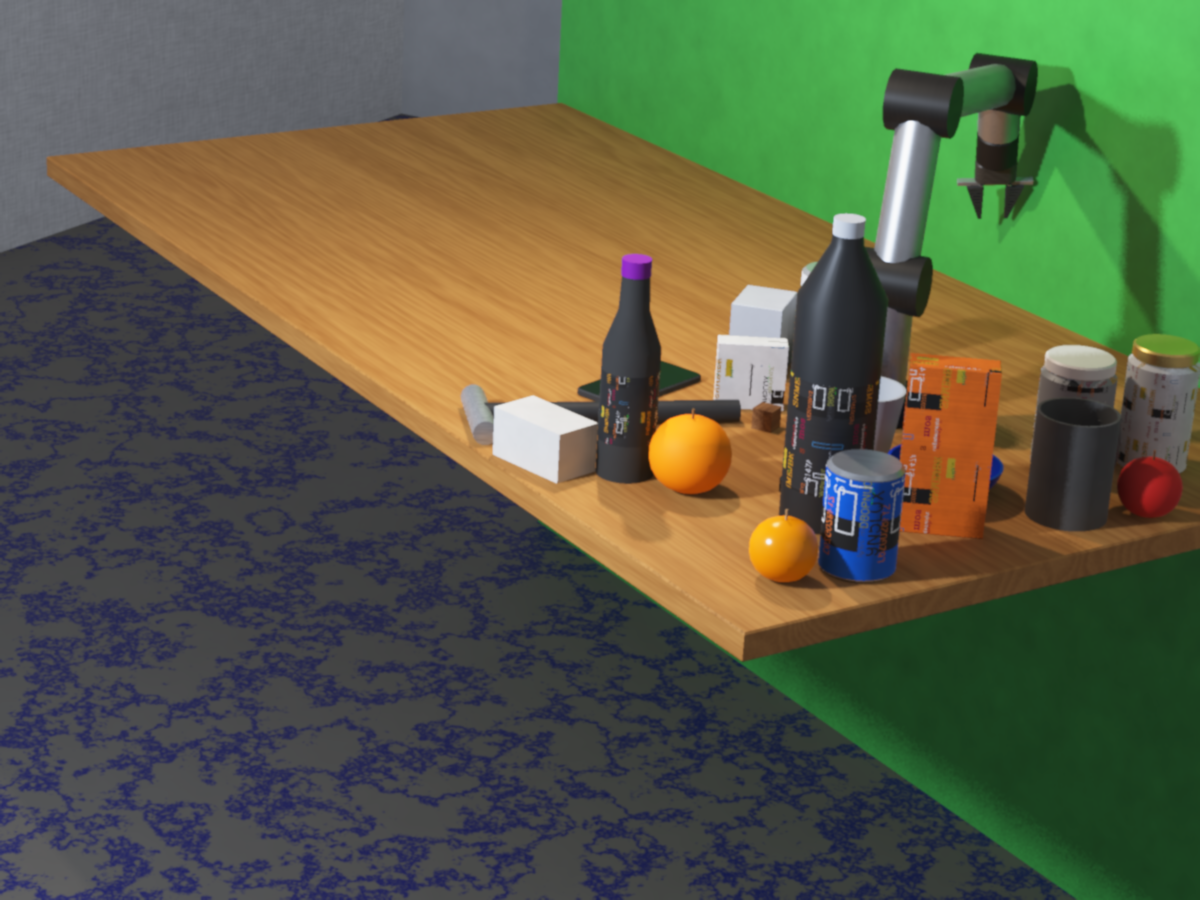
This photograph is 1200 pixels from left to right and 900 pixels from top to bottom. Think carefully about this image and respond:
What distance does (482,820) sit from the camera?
3.39 m

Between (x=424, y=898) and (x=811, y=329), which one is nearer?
(x=811, y=329)

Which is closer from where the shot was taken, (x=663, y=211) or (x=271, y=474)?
(x=663, y=211)

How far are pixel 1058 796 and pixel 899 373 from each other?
30.89 inches

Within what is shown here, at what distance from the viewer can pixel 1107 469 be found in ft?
8.27

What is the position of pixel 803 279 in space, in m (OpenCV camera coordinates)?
(0.232, -0.194, 2.889)

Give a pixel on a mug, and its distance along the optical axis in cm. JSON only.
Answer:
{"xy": [1072, 463], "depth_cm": 250.6}

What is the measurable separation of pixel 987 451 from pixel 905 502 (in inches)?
3.78

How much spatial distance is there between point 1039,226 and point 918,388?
0.75m

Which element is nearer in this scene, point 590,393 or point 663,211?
point 590,393

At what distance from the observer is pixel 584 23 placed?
3.95 m

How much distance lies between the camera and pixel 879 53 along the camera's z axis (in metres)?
3.34

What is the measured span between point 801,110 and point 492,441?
3.399ft

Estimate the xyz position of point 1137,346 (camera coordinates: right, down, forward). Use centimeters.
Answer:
(56.1, -10.8, 264.7)

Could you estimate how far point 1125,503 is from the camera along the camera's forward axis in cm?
256.4

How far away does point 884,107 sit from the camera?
106.71 inches

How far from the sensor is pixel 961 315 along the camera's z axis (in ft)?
10.33

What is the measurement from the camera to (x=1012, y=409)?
284.8 centimetres
